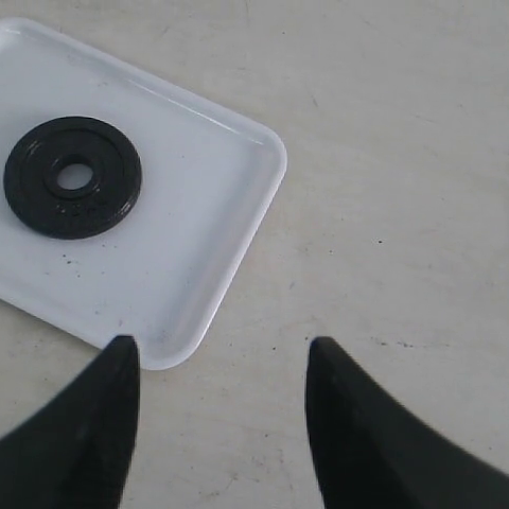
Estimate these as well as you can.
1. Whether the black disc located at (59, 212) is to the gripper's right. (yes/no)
no
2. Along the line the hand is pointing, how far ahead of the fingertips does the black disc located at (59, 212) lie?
22.9 centimeters
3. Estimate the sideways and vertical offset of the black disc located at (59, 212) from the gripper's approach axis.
left: 11.2 centimeters; down: 3.6 centimeters
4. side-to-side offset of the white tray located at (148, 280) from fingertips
left: 5.4 centimeters
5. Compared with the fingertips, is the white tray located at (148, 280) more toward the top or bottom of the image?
top
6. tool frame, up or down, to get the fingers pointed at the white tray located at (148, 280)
down
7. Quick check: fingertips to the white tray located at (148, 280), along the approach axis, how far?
21.3 centimeters
